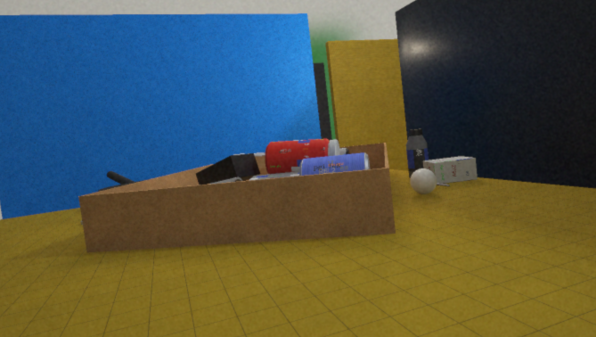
Q: The bottle at (416, 151): more than 0.6 m from the lens or not?
[A] Yes
[B] No
A: A
Q: So how far away from us is the ball at (423, 181) in this picture?
[A] 0.326 m
[B] 0.647 m
A: B
Q: The spot at (460, 86) is it farther from camera than the spot at (416, 162)?
[A] Yes
[B] No
A: A
Q: how far away is the jar at (295, 152) from the camera in this shot
[A] 0.742 m
[B] 0.451 m
[C] 0.275 m
A: A
Q: Compute the depth of the box at (453, 168) in camera coordinates.
[A] 1.232 m
[B] 0.453 m
[C] 0.275 m
[D] 0.747 m
A: D
Q: Depth of the spot at (573, 256) from the viewer?
[A] 0.223 m
[B] 0.153 m
[C] 0.105 m
[D] 0.325 m
A: D
Q: If you measured from the camera, would the spot at (338, 186) or the spot at (97, 243) be closer?
[A] the spot at (97, 243)
[B] the spot at (338, 186)
A: B
Q: Give an estimate of the distance between the ball at (423, 181) and the bottle at (416, 151).
[A] 0.673 m
[B] 0.382 m
[C] 1.186 m
[D] 0.217 m
A: D
